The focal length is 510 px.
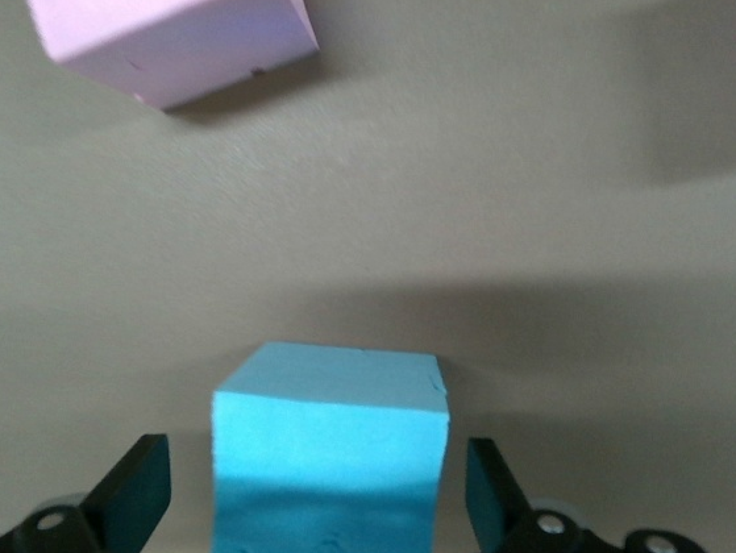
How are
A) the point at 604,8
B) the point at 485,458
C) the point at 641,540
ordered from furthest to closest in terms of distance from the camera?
the point at 604,8 > the point at 485,458 > the point at 641,540

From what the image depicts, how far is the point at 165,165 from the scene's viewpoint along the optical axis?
193mm

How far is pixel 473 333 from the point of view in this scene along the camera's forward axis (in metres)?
0.190

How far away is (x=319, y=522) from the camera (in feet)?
0.441

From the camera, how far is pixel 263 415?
0.134 metres

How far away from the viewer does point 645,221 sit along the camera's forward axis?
183 mm

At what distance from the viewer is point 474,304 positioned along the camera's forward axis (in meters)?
0.189

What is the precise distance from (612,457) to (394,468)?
10.3 cm

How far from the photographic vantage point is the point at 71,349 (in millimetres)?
202

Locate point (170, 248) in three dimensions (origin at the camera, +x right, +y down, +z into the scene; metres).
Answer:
(-0.077, -0.011, 0.195)

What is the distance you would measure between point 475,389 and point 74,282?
16.2cm

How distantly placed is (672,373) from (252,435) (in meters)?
0.150

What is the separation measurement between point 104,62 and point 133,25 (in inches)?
0.70

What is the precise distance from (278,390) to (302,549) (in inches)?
1.65

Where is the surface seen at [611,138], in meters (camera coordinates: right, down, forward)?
(0.086, -0.049, 0.181)

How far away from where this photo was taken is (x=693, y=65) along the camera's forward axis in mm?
177

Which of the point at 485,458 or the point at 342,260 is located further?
the point at 342,260

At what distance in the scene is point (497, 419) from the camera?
0.192 meters

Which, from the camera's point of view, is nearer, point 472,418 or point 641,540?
point 641,540

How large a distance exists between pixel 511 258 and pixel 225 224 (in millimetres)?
108

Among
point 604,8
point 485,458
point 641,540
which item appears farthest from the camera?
point 604,8

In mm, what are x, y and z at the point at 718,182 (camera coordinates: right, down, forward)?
(123, -33, 180)
